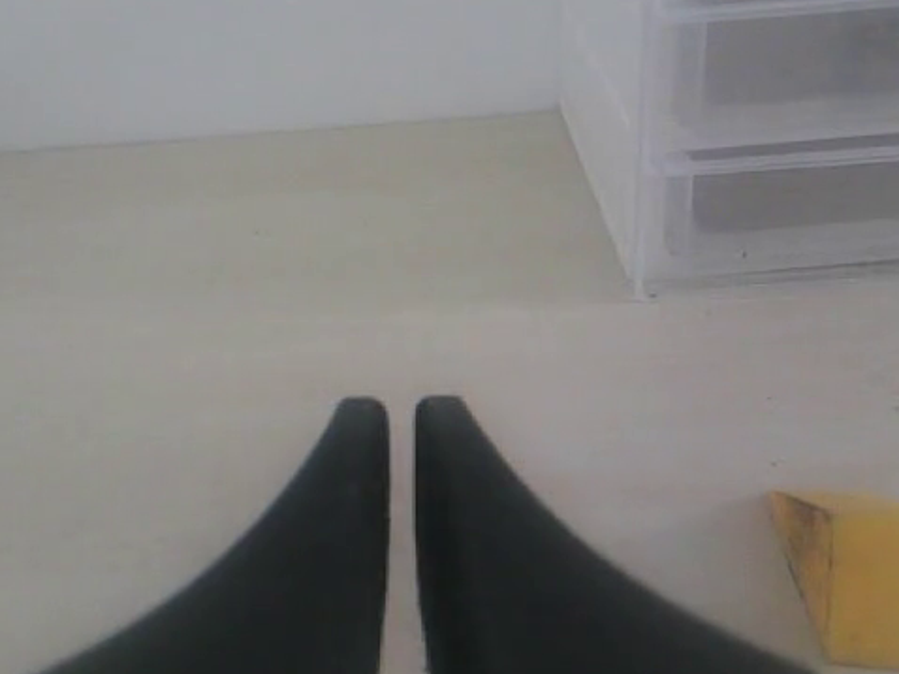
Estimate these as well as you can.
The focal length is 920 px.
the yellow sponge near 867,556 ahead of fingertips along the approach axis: 0.131m.
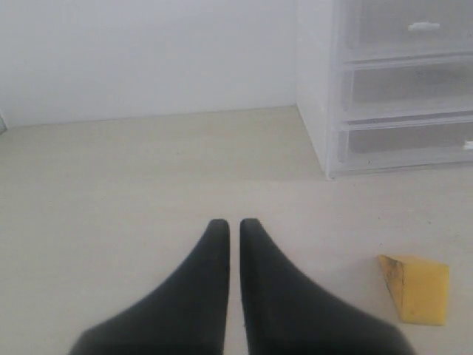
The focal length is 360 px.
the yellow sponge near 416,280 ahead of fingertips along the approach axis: 0.132m.
